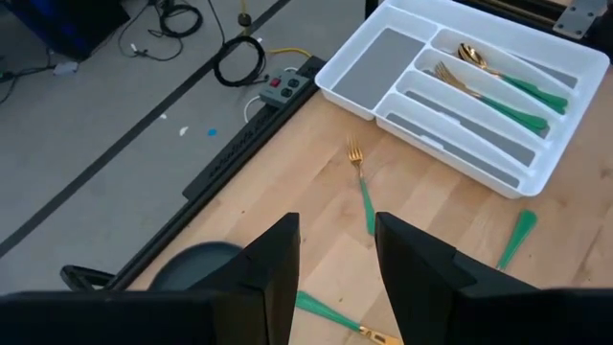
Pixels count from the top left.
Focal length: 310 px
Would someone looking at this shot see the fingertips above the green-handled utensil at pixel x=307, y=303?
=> Yes.
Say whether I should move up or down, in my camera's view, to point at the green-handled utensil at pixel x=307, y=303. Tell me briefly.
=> In the picture, down.
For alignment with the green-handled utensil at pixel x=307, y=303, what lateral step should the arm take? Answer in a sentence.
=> That's 1.2 centimetres left.
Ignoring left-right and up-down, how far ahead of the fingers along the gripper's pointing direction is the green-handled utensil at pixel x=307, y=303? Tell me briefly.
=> Roughly 25.2 centimetres.
